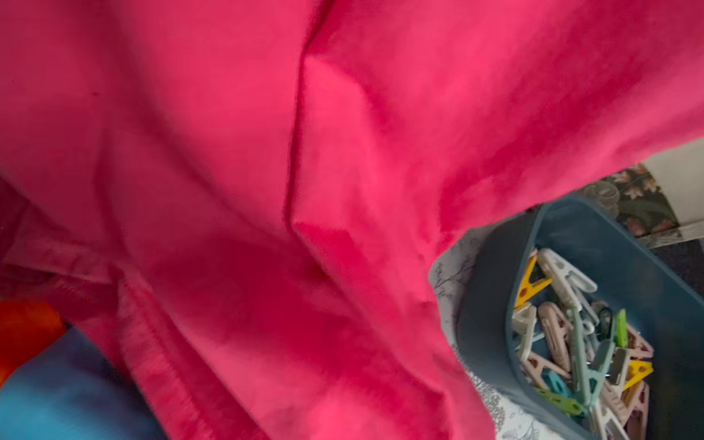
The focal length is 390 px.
Looking at the point at (37, 402) and the point at (649, 281), what sits nearer the lens is the point at (37, 402).
The segment joining the point at (671, 292) and the point at (37, 402) has a length of 0.472 m.
In camera coordinates, the point at (291, 334) has a depth of 0.151 m.
The estimated distance from the point at (291, 334) to the point at (665, 182) is 0.339 m.
The distance from the camera to the point at (671, 292) is 0.387 m.
